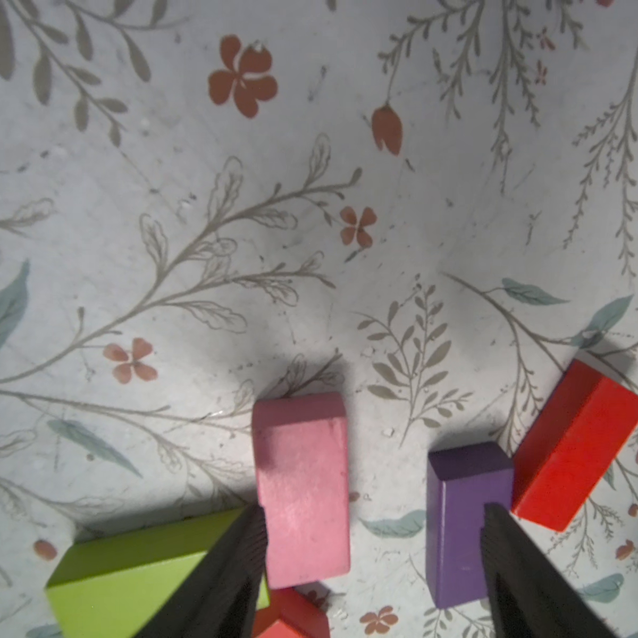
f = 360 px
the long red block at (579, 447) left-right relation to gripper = Right
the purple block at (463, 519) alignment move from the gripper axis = 34 mm to the right; 32 mm down
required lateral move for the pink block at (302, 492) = Left
